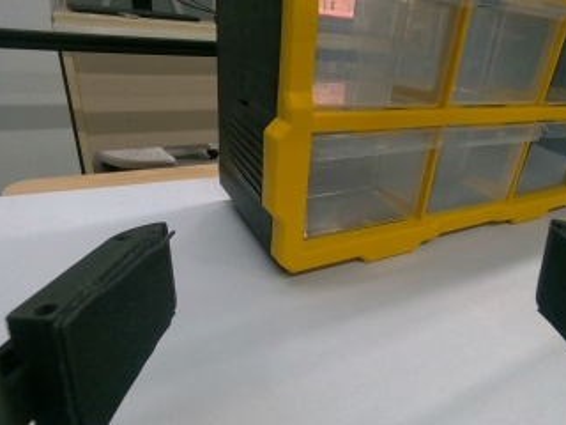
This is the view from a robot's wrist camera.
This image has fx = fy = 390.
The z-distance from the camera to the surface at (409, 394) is 20cm.
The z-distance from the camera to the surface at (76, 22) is 113cm.
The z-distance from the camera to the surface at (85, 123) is 133cm.
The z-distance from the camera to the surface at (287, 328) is 24cm.
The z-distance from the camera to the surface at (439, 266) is 30cm.
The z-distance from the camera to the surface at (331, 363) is 21cm.
